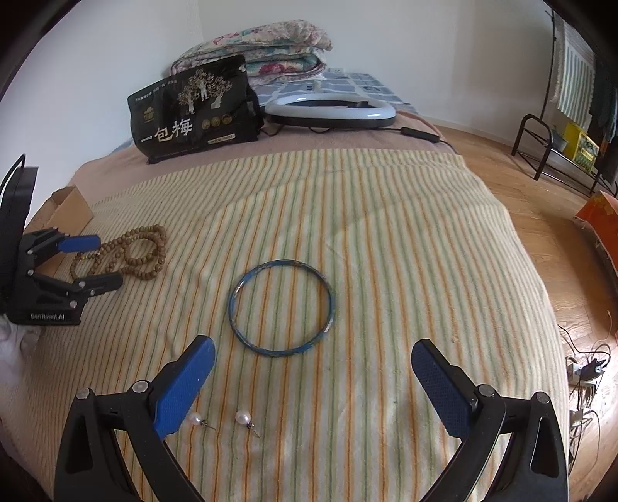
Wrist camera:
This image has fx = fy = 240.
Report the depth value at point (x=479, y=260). 16.5 cm
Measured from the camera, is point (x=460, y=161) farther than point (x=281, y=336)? yes
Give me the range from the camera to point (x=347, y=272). 16.7 cm
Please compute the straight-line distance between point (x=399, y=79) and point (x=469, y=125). 62.9 cm
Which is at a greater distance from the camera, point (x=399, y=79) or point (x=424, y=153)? point (x=399, y=79)
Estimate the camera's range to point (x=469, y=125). 120.7 cm
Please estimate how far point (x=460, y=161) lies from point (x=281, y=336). 32.2 cm
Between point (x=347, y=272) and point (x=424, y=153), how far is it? 22.9 cm
